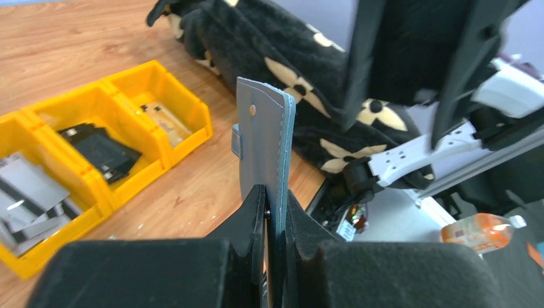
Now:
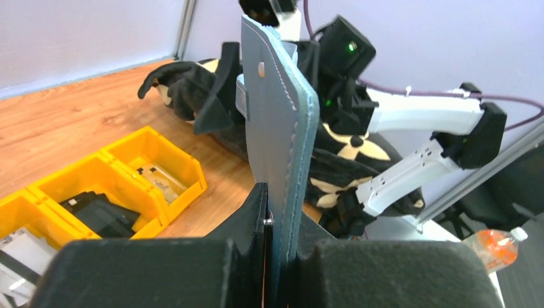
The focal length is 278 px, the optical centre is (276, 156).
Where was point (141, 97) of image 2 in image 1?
[150, 24]
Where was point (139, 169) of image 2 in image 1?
[143, 107]
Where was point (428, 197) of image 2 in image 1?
[437, 172]
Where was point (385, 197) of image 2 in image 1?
[401, 170]
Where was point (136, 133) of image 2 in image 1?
[142, 67]
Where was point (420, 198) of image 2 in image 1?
[430, 172]
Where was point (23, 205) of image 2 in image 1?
[17, 128]
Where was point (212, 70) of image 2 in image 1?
[232, 4]
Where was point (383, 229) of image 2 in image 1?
[383, 199]
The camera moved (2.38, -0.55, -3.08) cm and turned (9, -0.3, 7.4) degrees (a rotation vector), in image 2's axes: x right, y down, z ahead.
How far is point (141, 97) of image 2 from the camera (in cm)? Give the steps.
In image 1: (150, 24)
Lens distortion: small
With the camera's turn undone = (150, 24) rotated by (-9, 0.3, -7.4) degrees = (146, 90)
Parallax in y = 90 - 97 = -7 px, too small to triangulate
Depth ≈ 59.8 cm
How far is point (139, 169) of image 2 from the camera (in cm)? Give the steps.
In image 1: (143, 107)
Lens distortion: small
With the camera's turn undone = (143, 107) rotated by (-9, 0.3, -7.4) degrees = (144, 168)
Parallax in x = 144 - 139 = 5 px, too small to triangulate
Depth ≈ 59.0 cm
